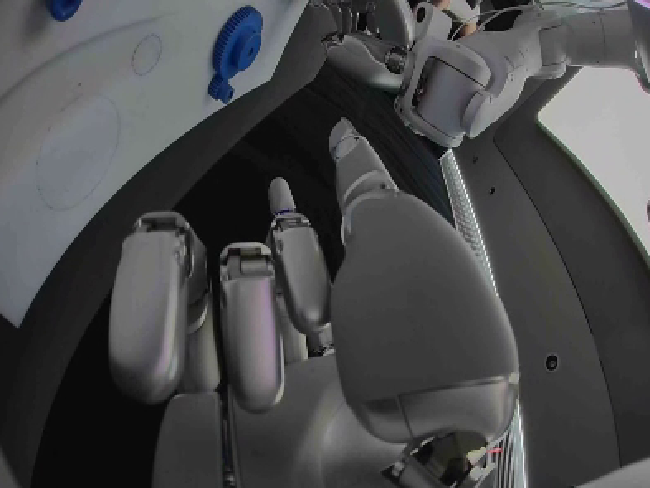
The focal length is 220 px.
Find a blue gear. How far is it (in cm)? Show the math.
Position in the image: (240, 42)
Edges: (211, 97), (256, 8)
Span in the image = √((256 - 211)² + (97 - 8)²) = 100 px
True span ≈ 8.2 cm
Distance from the camera = focal length × true span / span in the image = 220 × 8.2 / 100 = 18.0 cm
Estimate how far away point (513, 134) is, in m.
1.808
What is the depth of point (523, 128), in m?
1.713
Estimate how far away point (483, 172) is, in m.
2.022
